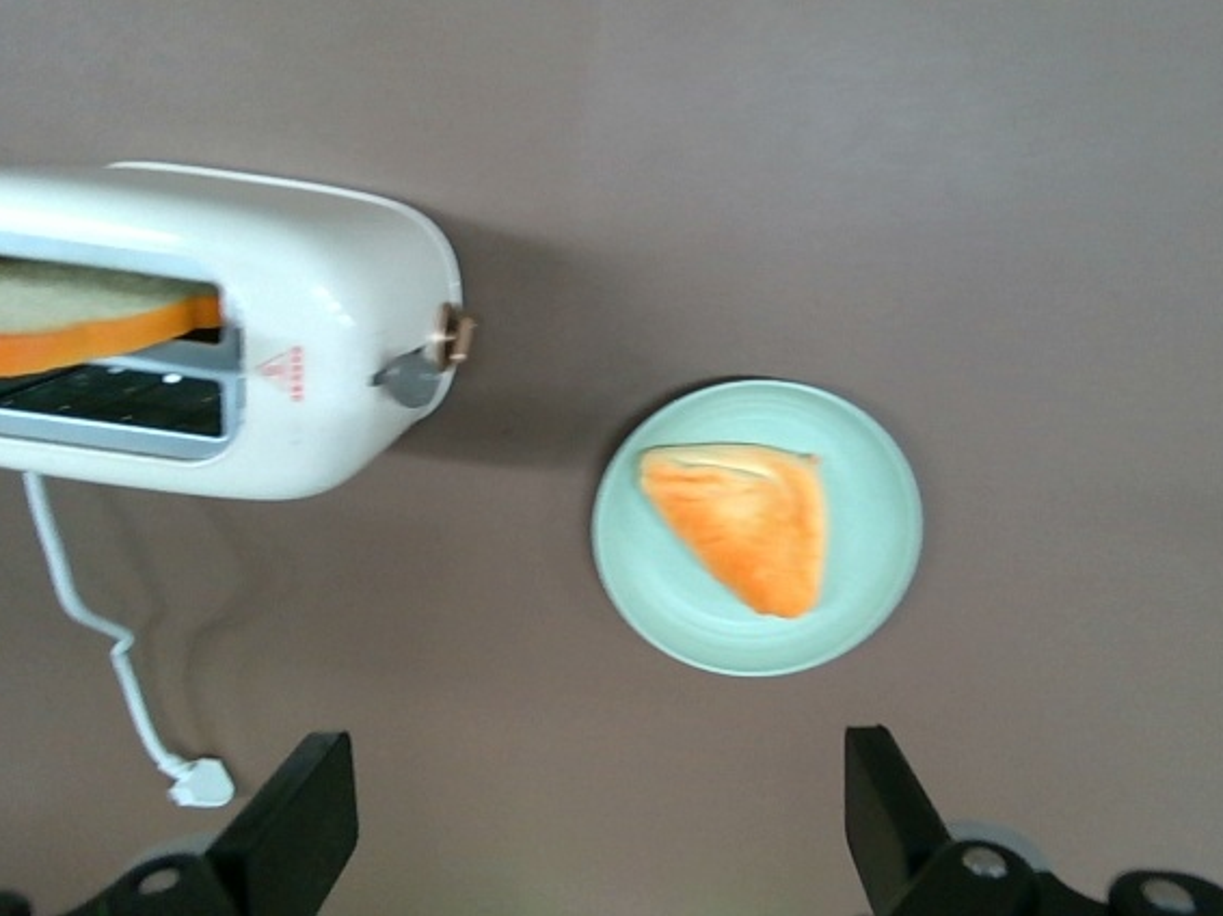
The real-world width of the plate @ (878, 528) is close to 20.6 cm.
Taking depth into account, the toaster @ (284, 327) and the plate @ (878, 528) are 36.2 cm apart.
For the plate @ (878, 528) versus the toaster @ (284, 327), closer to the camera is the toaster.
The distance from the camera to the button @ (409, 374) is 36.3 cm.
